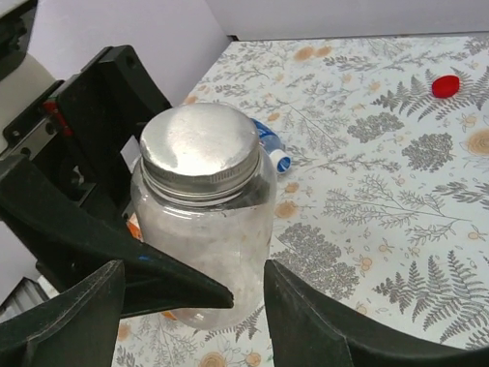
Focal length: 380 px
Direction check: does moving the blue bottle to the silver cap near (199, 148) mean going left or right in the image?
Left
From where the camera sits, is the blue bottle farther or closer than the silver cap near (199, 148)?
Farther
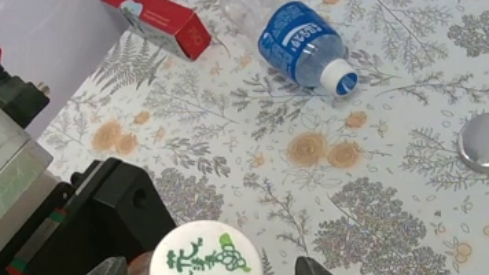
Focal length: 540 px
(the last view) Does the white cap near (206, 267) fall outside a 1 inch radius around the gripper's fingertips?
No
